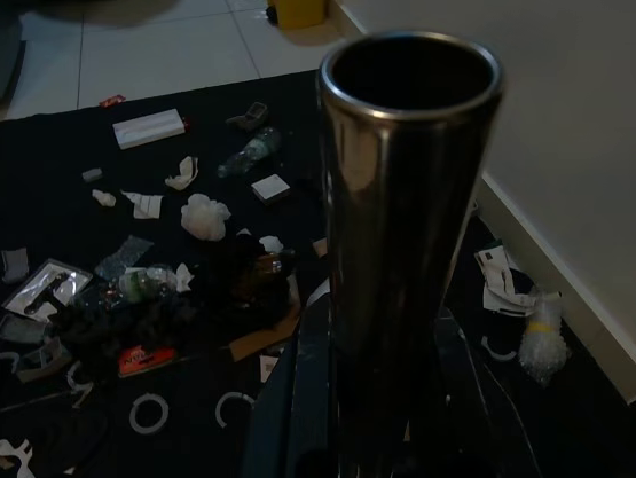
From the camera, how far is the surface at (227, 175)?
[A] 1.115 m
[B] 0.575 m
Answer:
[A] 1.115 m
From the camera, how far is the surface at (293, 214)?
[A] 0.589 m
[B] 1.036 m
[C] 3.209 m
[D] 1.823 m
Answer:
[B] 1.036 m
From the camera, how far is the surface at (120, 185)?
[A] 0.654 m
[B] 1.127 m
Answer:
[B] 1.127 m
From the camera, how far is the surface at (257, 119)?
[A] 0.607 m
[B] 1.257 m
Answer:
[B] 1.257 m
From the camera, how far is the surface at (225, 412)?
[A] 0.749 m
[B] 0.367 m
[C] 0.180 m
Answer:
[A] 0.749 m
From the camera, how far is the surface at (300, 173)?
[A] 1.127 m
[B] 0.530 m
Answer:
[A] 1.127 m
